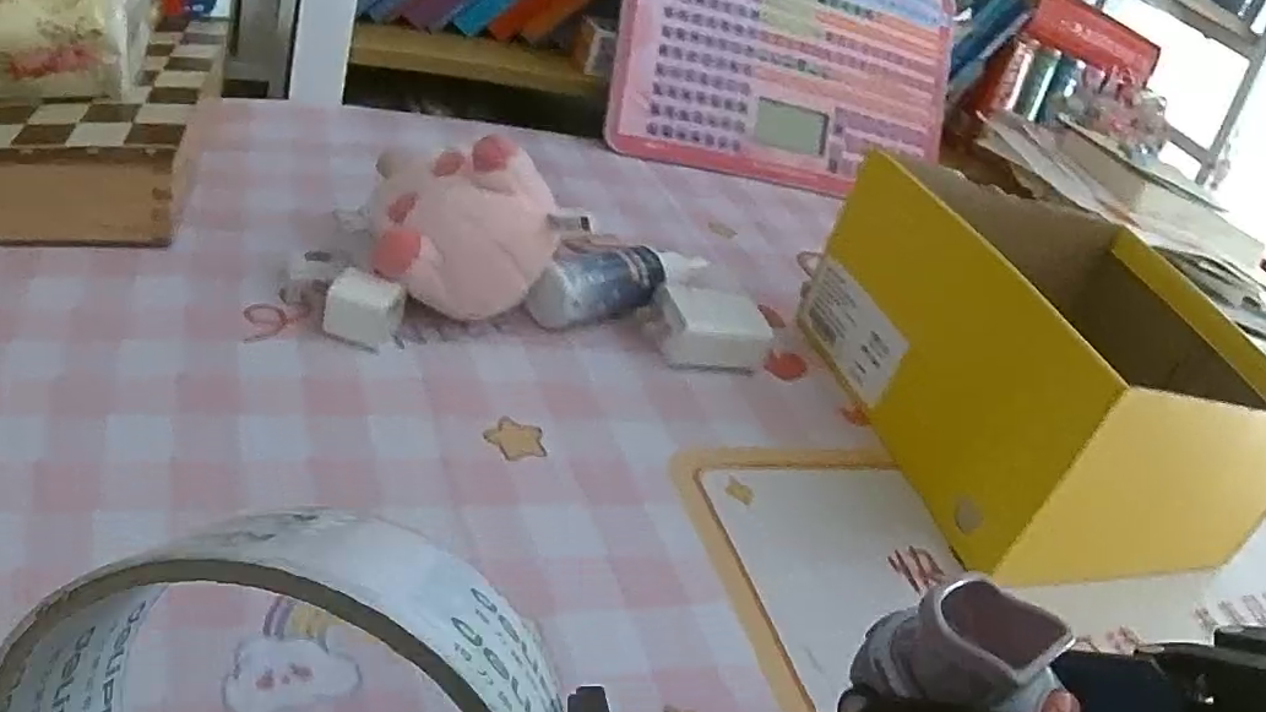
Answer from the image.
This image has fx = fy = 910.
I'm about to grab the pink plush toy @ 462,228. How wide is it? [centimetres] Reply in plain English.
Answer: About 8.0 cm, judging by the image.
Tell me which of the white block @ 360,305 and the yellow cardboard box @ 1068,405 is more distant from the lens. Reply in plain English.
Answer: Farther: the white block
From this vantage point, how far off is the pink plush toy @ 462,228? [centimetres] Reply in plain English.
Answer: That's 39.0 cm.
